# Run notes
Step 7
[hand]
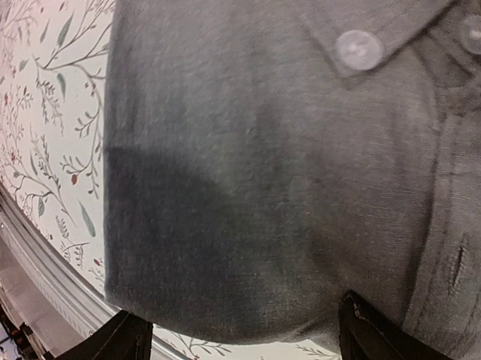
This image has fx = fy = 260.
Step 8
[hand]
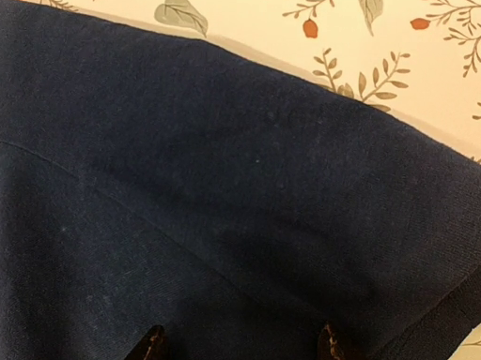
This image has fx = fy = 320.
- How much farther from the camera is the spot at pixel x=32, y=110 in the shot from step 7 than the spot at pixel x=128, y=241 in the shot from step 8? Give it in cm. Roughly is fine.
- 8 centimeters
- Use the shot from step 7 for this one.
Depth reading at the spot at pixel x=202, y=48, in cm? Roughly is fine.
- approximately 10 centimeters
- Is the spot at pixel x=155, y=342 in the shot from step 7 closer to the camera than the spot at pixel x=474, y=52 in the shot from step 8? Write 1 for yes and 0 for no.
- 1
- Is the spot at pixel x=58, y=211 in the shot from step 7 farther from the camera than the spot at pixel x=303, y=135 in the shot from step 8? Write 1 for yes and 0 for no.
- 1
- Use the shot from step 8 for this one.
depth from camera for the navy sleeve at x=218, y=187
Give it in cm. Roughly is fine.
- approximately 10 centimeters
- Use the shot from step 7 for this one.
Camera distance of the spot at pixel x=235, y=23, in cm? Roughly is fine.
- approximately 9 centimeters
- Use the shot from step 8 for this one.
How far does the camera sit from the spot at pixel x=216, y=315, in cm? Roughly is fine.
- approximately 10 centimeters
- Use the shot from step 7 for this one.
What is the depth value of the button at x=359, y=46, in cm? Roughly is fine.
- approximately 8 centimeters
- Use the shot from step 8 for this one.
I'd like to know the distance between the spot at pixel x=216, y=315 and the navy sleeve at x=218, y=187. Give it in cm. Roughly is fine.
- approximately 4 centimeters
